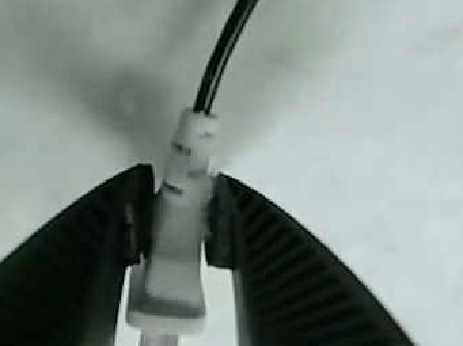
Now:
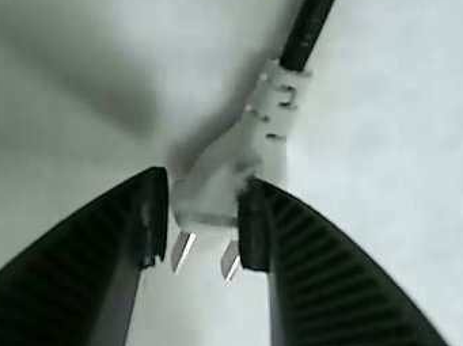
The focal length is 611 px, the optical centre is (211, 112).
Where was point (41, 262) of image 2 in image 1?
on the gripper
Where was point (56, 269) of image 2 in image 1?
on the gripper
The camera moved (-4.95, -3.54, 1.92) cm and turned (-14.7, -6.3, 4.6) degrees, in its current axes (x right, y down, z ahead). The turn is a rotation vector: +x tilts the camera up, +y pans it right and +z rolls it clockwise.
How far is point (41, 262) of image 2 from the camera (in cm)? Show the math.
Same point in image 1: it moves with the camera, so can't triangulate
Estimated depth ≈ 10.0 cm
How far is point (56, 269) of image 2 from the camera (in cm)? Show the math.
Same point in image 1: it moves with the camera, so can't triangulate
Estimated depth ≈ 9.9 cm
